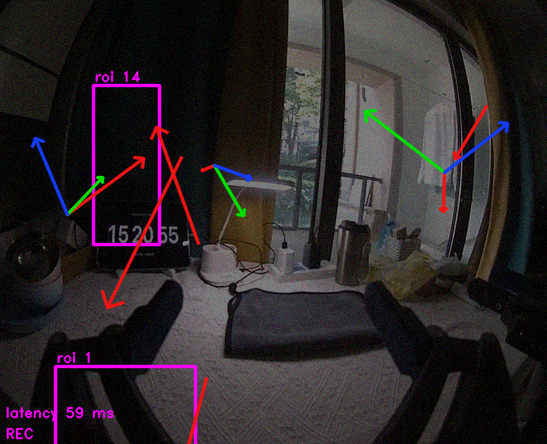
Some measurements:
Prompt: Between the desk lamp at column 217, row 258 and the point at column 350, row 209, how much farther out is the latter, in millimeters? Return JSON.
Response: {"value_mm": 2069}

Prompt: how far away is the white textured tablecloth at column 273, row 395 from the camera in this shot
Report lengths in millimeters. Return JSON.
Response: {"value_mm": 223}

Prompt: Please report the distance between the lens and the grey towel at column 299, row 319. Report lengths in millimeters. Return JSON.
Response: {"value_mm": 391}

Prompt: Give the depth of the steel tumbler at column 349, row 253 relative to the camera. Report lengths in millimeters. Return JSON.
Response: {"value_mm": 552}

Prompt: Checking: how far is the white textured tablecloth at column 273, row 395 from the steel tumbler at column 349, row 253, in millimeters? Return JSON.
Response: {"value_mm": 405}

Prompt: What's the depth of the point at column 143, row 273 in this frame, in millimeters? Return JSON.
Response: {"value_mm": 491}

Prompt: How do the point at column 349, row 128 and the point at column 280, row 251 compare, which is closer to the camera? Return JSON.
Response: {"value": "point at column 280, row 251"}

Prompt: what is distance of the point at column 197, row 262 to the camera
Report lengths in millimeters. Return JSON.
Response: {"value_mm": 617}

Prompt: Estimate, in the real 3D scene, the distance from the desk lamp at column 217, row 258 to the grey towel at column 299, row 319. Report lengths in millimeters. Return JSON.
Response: {"value_mm": 260}

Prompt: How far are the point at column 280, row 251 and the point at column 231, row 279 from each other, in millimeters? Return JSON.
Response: {"value_mm": 142}

